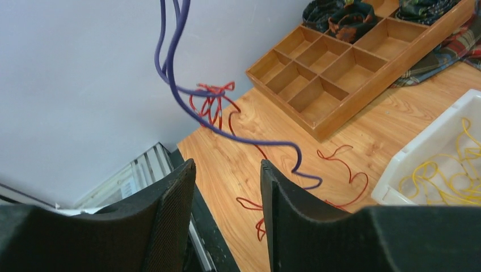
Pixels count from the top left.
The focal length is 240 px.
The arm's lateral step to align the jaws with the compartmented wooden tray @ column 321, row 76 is 163 millimeters to the right.
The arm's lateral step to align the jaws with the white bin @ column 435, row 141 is 259 millimeters to the right.
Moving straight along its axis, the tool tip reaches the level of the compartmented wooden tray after 304 millimeters.
